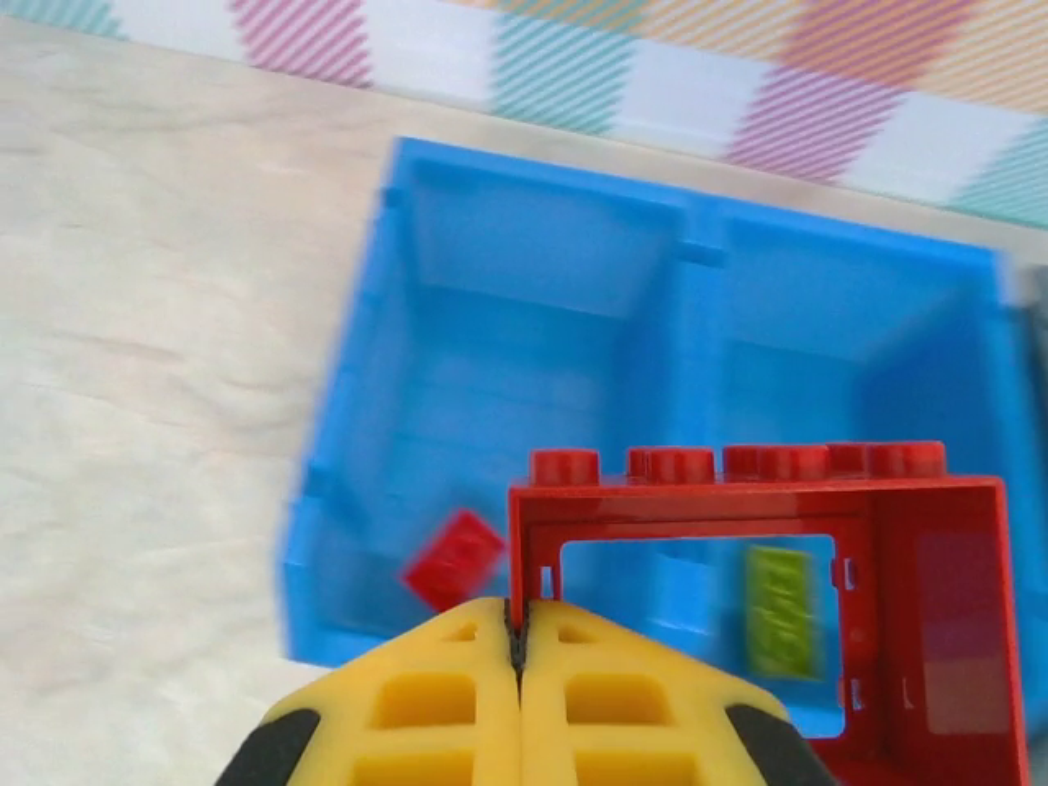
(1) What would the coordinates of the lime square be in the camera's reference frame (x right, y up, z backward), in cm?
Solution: (13.8, -10.5, -33.1)
